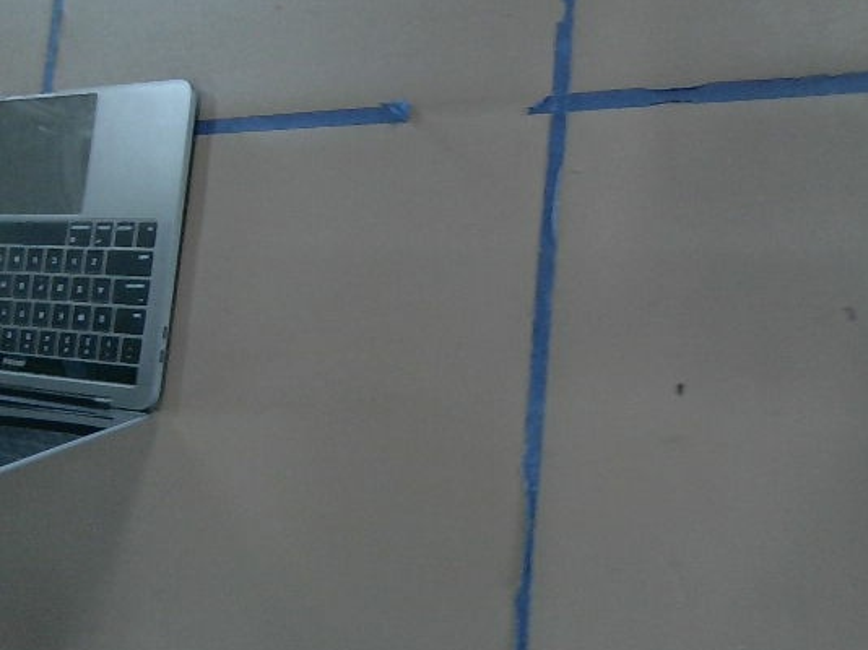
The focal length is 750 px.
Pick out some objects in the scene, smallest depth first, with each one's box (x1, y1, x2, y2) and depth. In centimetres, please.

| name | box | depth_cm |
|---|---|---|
| blue tape strip | [195, 102, 411, 135] | 43.2 |
| silver laptop | [0, 81, 197, 471] | 50.3 |

